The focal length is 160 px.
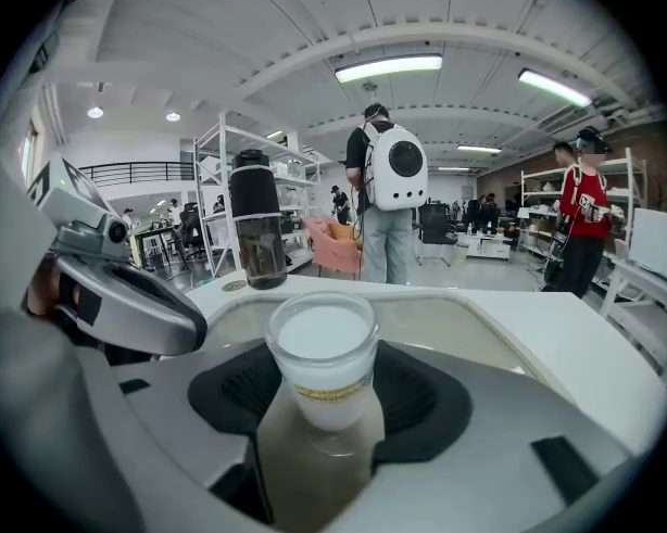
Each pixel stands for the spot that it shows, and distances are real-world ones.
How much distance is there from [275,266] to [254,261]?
0.132 ft

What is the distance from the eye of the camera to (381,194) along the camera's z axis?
0.780 meters

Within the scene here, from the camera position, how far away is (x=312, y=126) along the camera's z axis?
3032 millimetres

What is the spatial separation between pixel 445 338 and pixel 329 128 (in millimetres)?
4205

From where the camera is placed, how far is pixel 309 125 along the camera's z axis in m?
2.967

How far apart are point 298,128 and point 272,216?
3888 mm

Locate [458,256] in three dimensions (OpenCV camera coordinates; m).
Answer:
(2.231, -0.159, 2.538)

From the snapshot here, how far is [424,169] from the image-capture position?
716mm

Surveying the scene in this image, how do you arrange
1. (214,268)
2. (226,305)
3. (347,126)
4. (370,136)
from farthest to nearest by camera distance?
(347,126), (214,268), (370,136), (226,305)

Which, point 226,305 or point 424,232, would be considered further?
point 424,232

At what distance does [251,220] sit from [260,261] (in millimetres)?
75

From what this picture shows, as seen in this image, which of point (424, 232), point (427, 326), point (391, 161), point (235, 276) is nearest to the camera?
point (427, 326)

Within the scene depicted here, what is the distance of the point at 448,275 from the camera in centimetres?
213.6

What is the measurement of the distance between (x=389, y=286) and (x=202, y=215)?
2156 millimetres

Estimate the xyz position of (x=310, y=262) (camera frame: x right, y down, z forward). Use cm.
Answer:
(-44.5, -8.2, 310.3)

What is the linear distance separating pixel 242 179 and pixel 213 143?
2.052m

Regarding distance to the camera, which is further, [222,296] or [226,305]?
[222,296]

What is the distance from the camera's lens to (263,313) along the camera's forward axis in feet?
0.753

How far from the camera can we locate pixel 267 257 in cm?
29.1

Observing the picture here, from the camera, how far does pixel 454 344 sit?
14.5cm

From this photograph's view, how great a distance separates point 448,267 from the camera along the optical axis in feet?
7.840

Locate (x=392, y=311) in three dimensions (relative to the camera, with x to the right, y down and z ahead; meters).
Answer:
(0.082, 0.062, 0.217)

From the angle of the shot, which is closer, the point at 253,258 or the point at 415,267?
the point at 253,258
